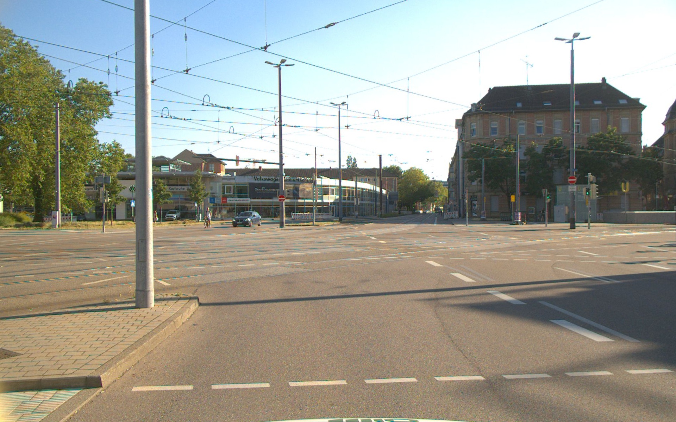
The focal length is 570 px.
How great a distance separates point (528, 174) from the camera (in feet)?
260

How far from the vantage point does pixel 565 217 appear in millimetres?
64969

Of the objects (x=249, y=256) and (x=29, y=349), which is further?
(x=249, y=256)

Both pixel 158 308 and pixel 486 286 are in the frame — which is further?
pixel 486 286

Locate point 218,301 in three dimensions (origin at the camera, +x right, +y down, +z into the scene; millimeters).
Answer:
(-2130, 1521, 9677)

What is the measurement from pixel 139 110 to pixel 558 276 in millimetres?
10554

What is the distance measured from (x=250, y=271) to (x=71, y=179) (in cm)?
6237

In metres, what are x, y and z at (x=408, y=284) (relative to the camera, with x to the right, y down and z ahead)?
(1.41, 1.59, 12.33)

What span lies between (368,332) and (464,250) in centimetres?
1461

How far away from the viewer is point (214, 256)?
19167 mm

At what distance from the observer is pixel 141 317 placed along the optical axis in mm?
7499

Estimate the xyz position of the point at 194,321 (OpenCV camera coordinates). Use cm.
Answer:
(-208, 151, 790)

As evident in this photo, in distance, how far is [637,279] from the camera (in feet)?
44.9

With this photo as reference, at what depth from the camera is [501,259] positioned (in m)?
18.0

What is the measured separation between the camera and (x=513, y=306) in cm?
981

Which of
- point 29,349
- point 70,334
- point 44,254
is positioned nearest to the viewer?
point 29,349

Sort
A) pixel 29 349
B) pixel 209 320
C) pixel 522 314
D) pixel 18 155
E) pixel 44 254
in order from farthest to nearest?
pixel 18 155
pixel 44 254
pixel 522 314
pixel 209 320
pixel 29 349

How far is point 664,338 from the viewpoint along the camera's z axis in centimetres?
747

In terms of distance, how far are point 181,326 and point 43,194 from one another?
69740 mm

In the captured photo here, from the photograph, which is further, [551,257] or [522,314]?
[551,257]

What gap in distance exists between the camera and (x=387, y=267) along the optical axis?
15395 mm

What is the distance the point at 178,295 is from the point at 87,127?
2591 inches

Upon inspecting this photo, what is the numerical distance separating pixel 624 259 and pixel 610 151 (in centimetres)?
6005
